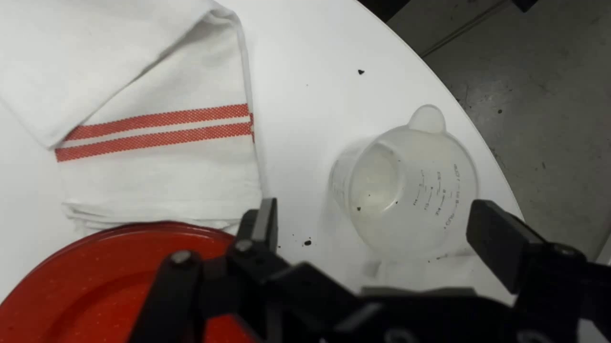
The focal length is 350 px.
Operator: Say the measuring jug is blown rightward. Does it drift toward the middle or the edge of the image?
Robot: the edge
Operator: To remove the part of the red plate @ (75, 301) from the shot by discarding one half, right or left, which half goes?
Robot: left
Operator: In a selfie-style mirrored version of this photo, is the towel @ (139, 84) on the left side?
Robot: no
